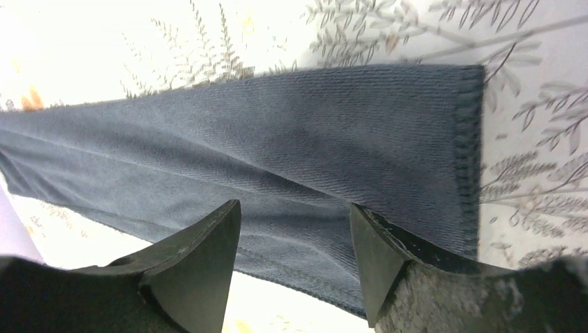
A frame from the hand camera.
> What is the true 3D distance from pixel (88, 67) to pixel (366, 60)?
About 239 millimeters.
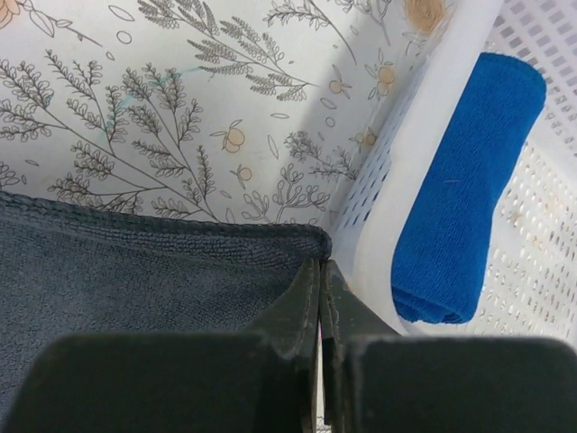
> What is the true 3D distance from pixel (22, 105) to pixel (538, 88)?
About 261 millimeters.
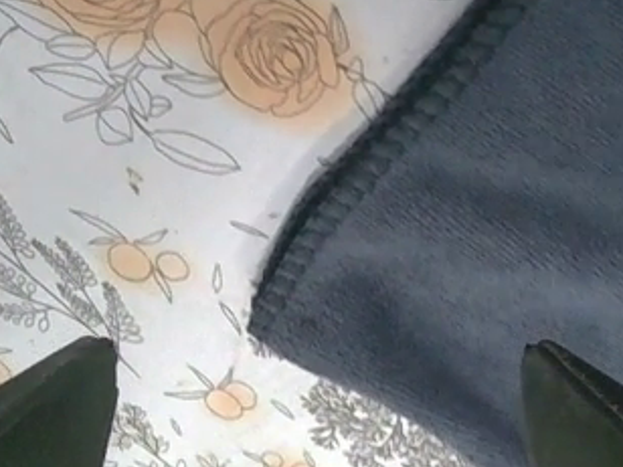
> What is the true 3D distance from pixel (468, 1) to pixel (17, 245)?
About 125 millimeters.
